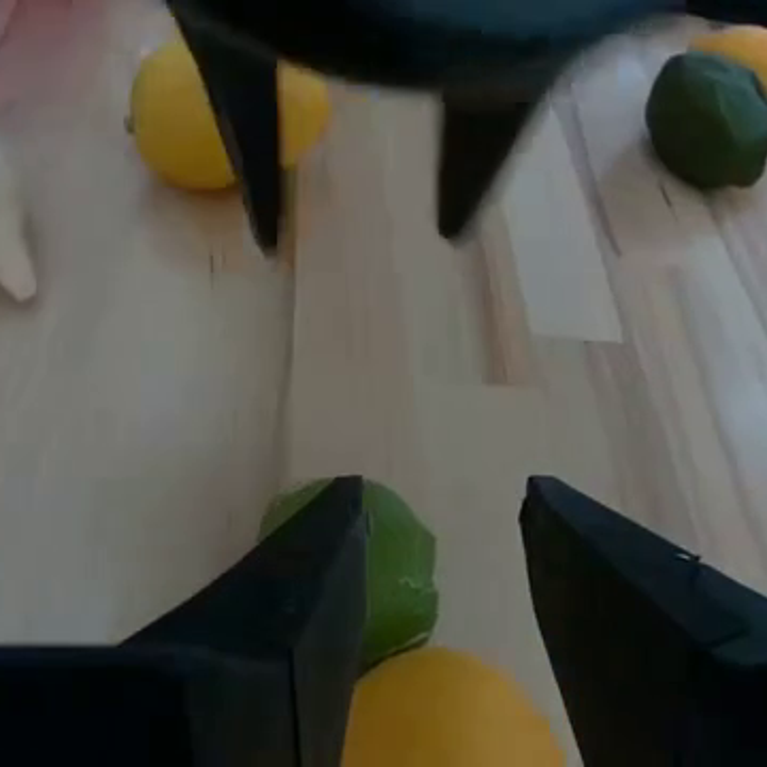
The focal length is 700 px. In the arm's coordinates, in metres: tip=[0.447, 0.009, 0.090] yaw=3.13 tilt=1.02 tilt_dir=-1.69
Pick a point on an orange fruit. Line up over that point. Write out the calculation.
Orange fruit: pixel (431, 721)
Going straight down, the gripper lands at: (386, 631)
Gap right in the picture ≈ 0.006 m
Gap up in the picture ≈ -0.021 m
Picture right, in the arm's axes = (cos(yaw), sin(yaw)) = (cos(3.13), sin(3.13)) = (-1.000, 0.012)
Picture up, in the arm's axes = (-sin(yaw), cos(yaw)) = (-0.012, -1.000)
Move = gap right * picture right + gap up * picture up = 0.006 * (-1.000, 0.012) + (-0.021) * (-0.012, -1.000) = (-0.006, 0.021) m
New position = tip + move = (0.447, 0.009) + (-0.006, 0.021) = (0.441, 0.030) m
Length of the move = sqrt((-0.006)^2 + 0.021^2) = 0.022 m
Lined up already (within 0.02 m)? 0.022 >= 0.02, so no
